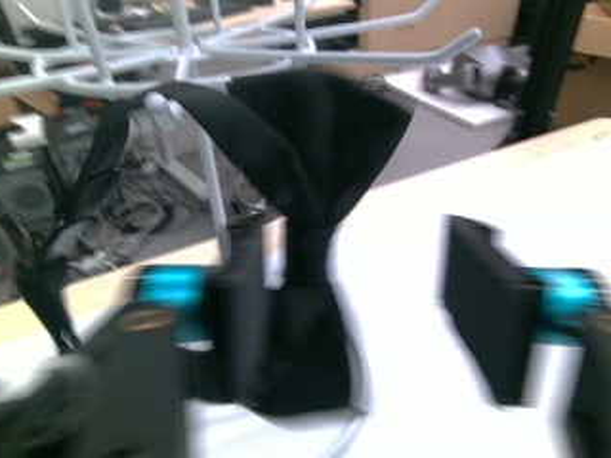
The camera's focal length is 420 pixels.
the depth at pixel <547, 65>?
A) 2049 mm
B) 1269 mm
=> B
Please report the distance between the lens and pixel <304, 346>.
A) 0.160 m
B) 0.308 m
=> A
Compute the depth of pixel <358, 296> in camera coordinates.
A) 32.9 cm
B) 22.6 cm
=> A
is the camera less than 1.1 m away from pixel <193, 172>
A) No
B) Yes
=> A
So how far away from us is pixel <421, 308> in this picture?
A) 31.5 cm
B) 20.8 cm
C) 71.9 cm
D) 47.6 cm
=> A
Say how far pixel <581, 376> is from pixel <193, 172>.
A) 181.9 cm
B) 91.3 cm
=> A
